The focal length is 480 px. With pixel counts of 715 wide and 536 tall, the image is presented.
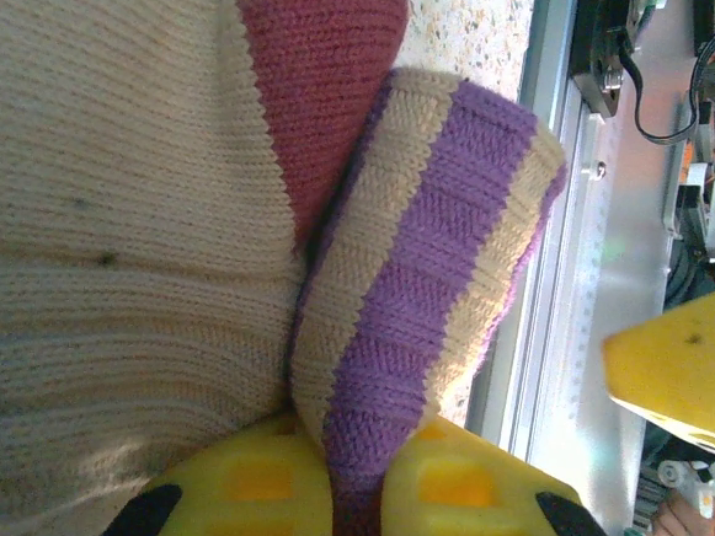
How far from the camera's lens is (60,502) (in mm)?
70

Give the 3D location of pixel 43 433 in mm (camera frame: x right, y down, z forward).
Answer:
(-45, 24, 67)

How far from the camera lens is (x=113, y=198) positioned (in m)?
0.069

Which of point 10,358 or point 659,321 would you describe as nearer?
point 10,358

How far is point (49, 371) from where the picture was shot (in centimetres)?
6.7

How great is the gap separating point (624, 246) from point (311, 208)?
0.390 meters

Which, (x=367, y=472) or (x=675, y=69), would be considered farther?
(x=675, y=69)

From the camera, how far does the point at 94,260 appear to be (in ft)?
0.227

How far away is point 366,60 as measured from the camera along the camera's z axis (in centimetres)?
7.0

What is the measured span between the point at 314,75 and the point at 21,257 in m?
0.047

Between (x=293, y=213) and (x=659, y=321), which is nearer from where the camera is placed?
(x=293, y=213)

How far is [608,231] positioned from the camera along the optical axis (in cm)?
33.9

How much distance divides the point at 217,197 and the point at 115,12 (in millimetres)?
29

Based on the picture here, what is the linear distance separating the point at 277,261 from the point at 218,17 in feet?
0.124

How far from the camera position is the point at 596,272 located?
321 millimetres

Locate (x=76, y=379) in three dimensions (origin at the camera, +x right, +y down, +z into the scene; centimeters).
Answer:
(-4.2, 1.7, 7.0)

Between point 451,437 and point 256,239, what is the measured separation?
44 mm

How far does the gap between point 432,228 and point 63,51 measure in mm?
56

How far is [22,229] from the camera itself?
0.062 m

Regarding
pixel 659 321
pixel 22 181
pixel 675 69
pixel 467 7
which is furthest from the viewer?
pixel 675 69

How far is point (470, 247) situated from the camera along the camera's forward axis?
72mm

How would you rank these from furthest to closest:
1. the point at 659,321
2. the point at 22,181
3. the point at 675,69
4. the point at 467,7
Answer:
the point at 675,69, the point at 467,7, the point at 659,321, the point at 22,181

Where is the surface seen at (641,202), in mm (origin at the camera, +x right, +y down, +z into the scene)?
(257, -60, 433)
